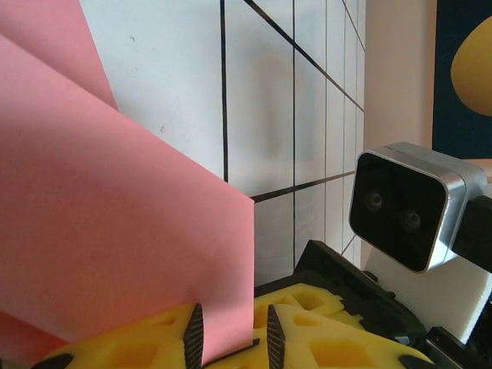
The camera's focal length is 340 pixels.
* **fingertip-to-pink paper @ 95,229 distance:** 4.6 centimetres
